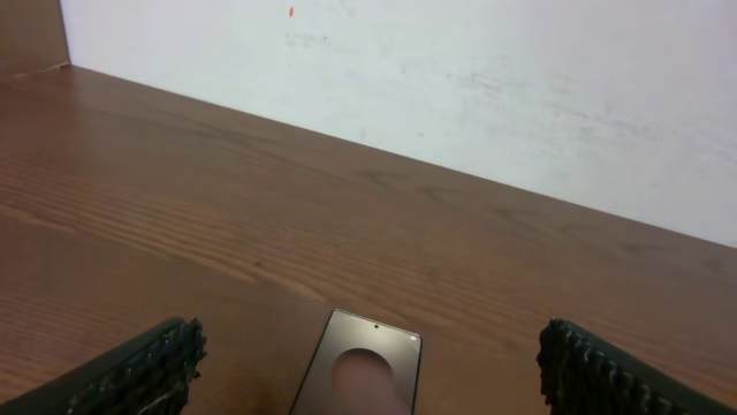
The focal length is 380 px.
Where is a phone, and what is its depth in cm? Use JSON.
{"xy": [359, 382], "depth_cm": 25.8}
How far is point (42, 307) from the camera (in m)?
0.25
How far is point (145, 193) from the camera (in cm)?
37.8
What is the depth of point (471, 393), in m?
0.28
